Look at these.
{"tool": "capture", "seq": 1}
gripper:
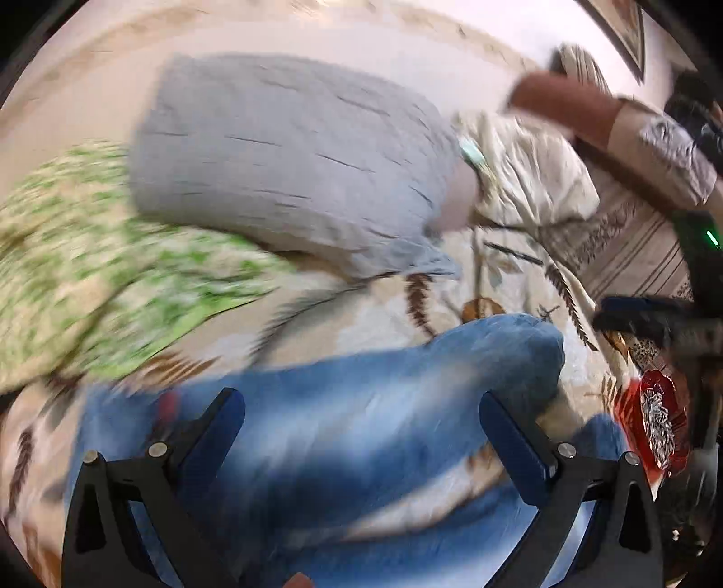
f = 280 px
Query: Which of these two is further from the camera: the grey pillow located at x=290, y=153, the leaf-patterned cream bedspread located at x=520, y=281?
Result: The leaf-patterned cream bedspread.
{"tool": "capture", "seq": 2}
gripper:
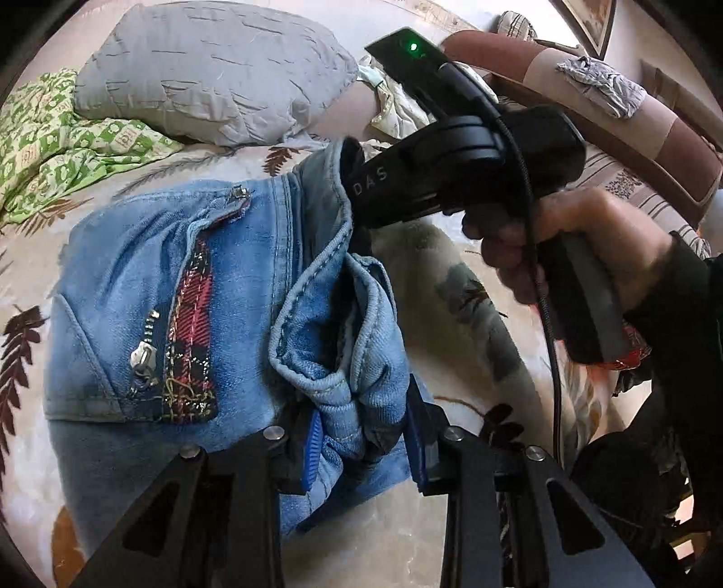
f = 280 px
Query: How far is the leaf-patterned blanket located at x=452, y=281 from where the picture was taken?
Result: 21.3cm.
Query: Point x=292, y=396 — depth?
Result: 9.4cm.
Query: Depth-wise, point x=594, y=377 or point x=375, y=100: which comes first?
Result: Point x=594, y=377.
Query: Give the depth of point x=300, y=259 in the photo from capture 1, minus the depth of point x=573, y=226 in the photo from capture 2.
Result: 34.2cm.
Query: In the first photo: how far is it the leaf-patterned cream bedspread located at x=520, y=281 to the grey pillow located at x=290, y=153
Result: 46.4cm.
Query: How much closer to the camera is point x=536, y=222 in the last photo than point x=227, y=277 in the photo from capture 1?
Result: 25.6cm.
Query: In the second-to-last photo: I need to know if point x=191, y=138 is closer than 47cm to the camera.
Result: Yep.
